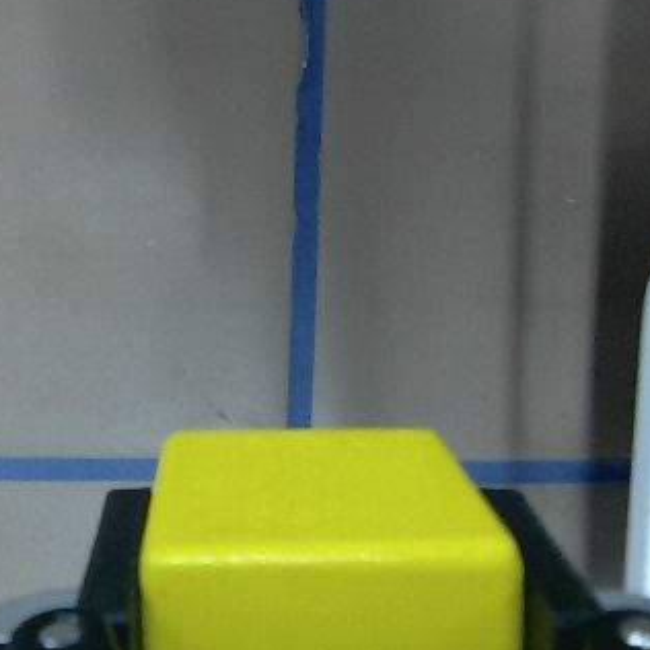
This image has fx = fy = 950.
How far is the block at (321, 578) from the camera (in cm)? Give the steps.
Real size ≈ 4.9 cm
Endpoints: (140, 578), (521, 578)
Size in pixels = 521 - 140 = 381 px
Distance from the camera = focal length · real size / size in pixels = 950 · 4.9 / 381 = 12.2 cm
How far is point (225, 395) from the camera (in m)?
0.38
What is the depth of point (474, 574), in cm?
12.3
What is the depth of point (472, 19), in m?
0.35
